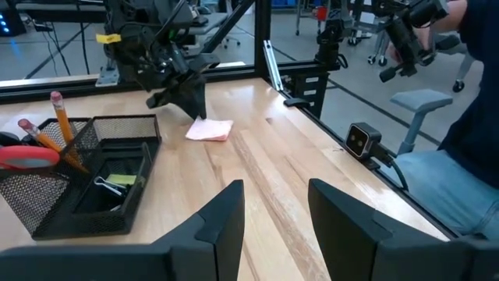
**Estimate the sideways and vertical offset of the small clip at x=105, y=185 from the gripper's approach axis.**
Left 19.1 cm and down 10.0 cm.

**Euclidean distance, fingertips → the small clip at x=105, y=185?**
27.9 cm.

